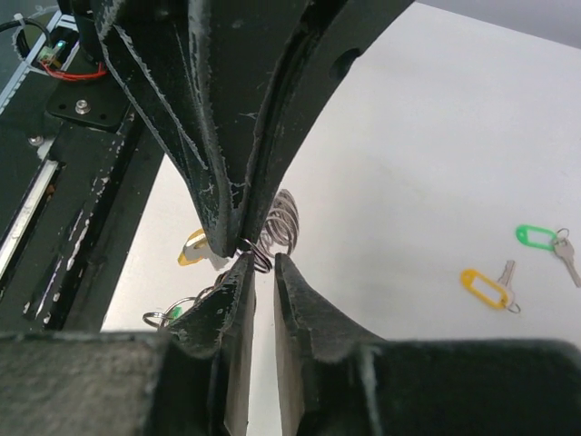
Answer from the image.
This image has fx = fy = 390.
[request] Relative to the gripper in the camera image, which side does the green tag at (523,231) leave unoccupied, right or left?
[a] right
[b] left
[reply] [b] left
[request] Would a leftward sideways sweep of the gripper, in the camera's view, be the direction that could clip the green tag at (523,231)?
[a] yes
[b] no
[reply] [b] no
